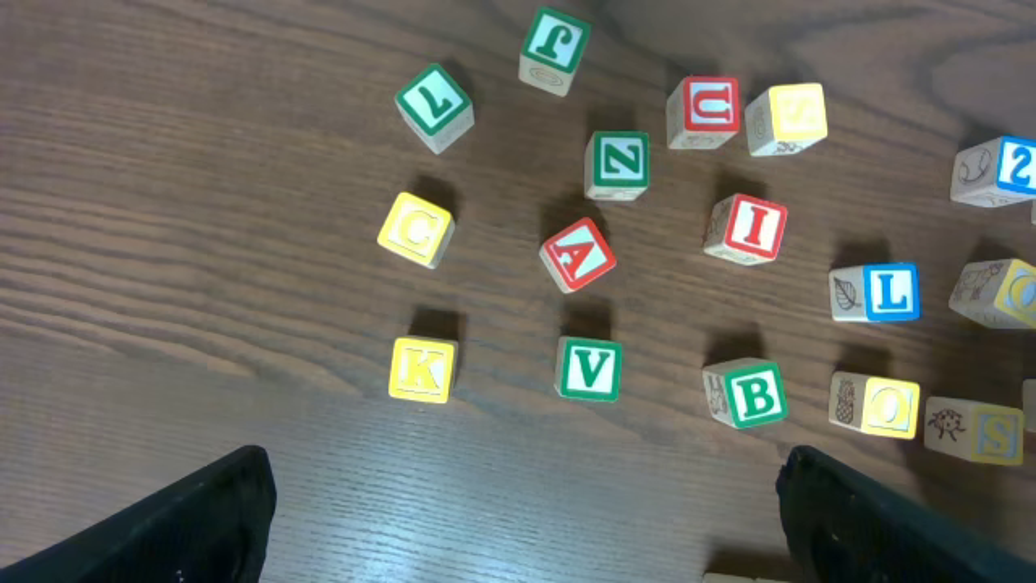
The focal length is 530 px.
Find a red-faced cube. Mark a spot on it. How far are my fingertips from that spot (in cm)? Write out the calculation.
Where the fingertips would meet: at (516, 478), depth ≈ 9.5 cm
Red-faced cube: at (747, 225), depth ≈ 27.6 cm
Forward = object depth - fingertip depth = 27.6 - 9.5 = 18.1 cm
Right of the fingertips ≈ 12.0 cm
Down from the fingertips ≈ -6.9 cm
Distance = sqrt(forward^2 + right^2 + down^2) = sqrt(18.1^2 + 12.0^2 + (-6.9)^2) = 22.8 cm
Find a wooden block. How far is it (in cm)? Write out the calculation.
Location: (559, 33)
Opposite edges: (525, 41), (579, 61)
Size in pixels = sqrt((579 - 525)^2 + (61 - 41)^2) = 58 px
Real size ≈ 3.1 cm
Distance from the camera = focal length * real size / size in pixels = 530 * 3.1 / 58 = 28.3 cm
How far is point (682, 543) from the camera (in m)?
0.296
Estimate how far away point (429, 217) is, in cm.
26.8
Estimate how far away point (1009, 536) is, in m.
0.304
